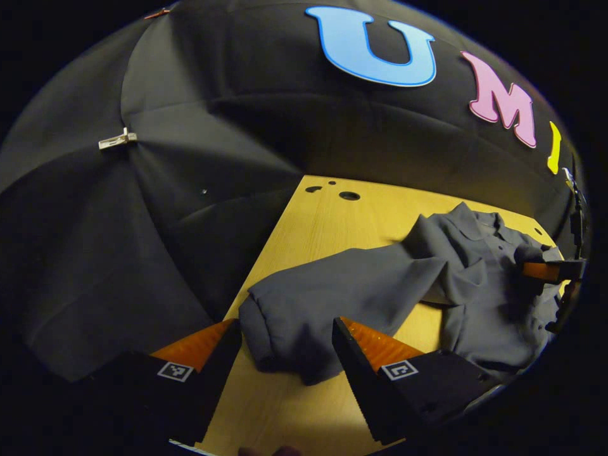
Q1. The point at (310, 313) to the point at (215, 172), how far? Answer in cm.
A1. 44.3 centimeters

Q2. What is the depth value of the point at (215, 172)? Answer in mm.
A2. 463 millimeters

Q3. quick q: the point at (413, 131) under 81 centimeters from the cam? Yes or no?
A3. yes

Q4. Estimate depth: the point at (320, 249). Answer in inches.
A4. 12.4 inches

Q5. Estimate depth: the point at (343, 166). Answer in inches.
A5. 21.8 inches

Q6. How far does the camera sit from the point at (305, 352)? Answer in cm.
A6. 15.7 centimeters

